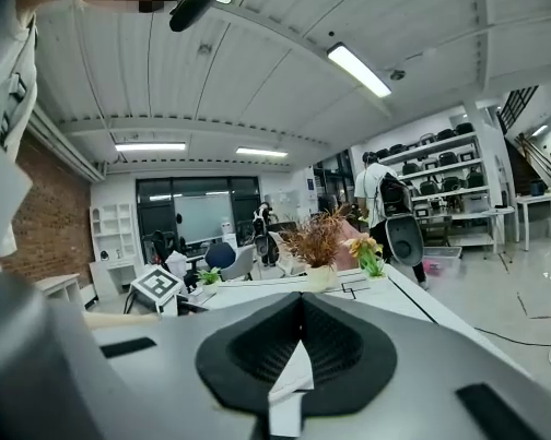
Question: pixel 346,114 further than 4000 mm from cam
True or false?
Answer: False.

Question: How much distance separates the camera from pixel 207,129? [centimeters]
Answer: 258.9 cm.

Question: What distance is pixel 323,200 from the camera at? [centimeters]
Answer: Roughly 564.8 cm.

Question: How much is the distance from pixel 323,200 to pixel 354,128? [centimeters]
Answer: Around 288.3 cm, point to point.

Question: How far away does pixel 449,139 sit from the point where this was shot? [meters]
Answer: Pixel 449,139 sits about 1.499 m away.

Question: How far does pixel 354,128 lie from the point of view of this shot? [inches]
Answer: It's 122.9 in away.

